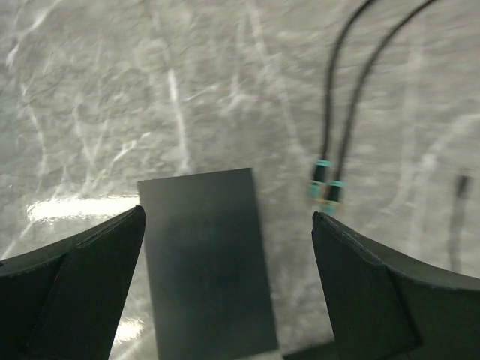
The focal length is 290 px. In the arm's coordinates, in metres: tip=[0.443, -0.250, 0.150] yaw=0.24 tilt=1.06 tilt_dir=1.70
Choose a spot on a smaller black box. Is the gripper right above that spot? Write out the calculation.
Smaller black box: pixel (206, 262)
Going straight down, the gripper lands at: (208, 222)
Offset right in the picture ≈ 0.000 m
Offset up in the picture ≈ -0.033 m
Picture right, in the arm's axes = (cos(yaw), sin(yaw)) = (cos(0.24), sin(0.24)) = (0.971, 0.238)
Picture up, in the arm's axes = (-sin(yaw), cos(yaw)) = (-0.238, 0.971)
Move = offset right × picture right + offset up × picture up = 0.000 × (0.971, 0.238) + (-0.033) × (-0.238, 0.971) = (0.008, -0.032) m
New position = tip + move = (0.443, -0.250) + (0.008, -0.032) = (0.451, -0.282) m
Distance to move = √(0.008² + (-0.032)²) = 0.033 m
Lined up (within 0.02 m)? 0.033 ≥ 0.02, so no
